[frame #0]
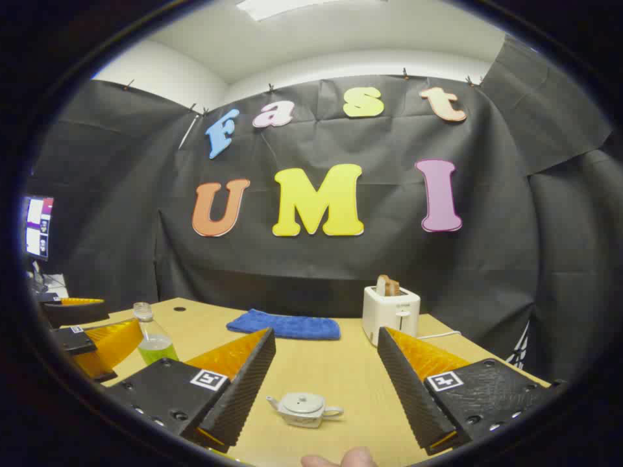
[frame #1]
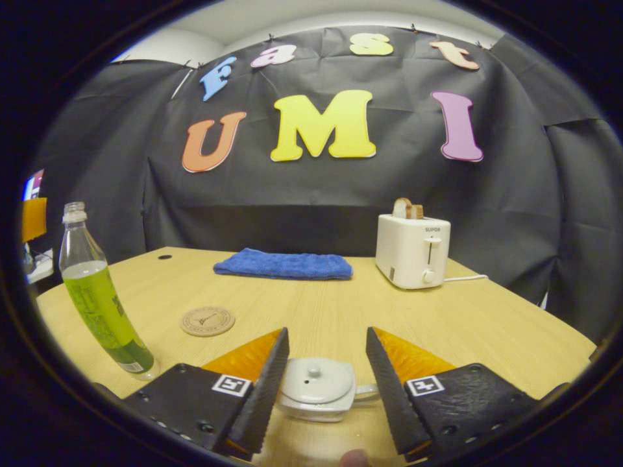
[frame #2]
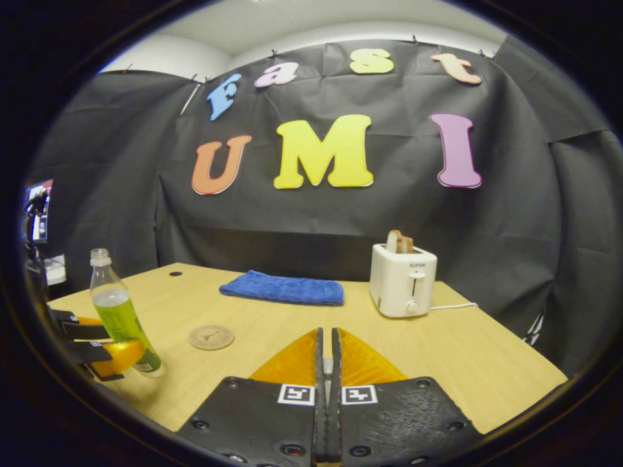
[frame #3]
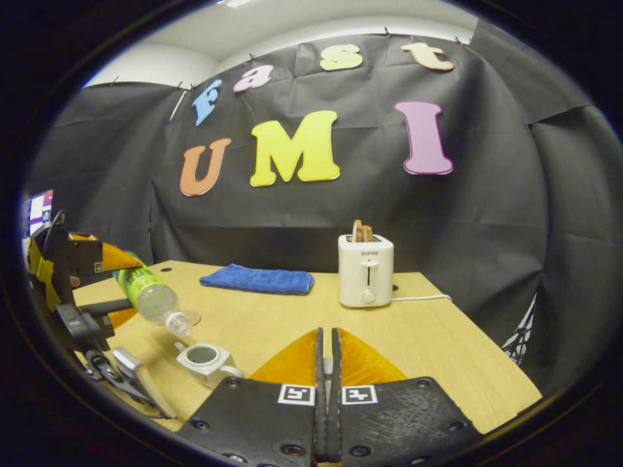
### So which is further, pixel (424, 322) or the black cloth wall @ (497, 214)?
The black cloth wall @ (497, 214) is further.

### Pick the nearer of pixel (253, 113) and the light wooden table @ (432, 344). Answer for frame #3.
It looks like the light wooden table @ (432, 344) is nearer.

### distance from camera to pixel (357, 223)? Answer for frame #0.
It's about 70.6 cm away.

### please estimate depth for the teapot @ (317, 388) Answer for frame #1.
About 9.4 cm from the camera.

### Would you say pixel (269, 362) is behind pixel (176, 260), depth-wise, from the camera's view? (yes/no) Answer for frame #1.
no

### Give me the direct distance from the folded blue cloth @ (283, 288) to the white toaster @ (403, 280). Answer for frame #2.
It's about 32.2 cm.

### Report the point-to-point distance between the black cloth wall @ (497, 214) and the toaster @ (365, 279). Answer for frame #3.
Looks like 50.2 cm.

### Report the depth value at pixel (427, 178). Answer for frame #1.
The camera is 52.5 cm from pixel (427, 178).

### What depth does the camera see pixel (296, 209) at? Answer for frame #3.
Its depth is about 68.2 cm.

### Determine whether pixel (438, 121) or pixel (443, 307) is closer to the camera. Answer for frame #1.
Pixel (443, 307) is in front.

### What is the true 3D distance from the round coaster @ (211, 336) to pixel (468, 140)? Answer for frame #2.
The distance is about 90.1 cm.

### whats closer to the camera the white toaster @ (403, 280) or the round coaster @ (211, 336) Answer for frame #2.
The round coaster is nearer.

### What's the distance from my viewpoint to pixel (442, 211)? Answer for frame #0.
Around 59.8 cm.

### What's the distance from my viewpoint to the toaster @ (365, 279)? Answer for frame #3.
The camera is 41.8 cm from the toaster @ (365, 279).

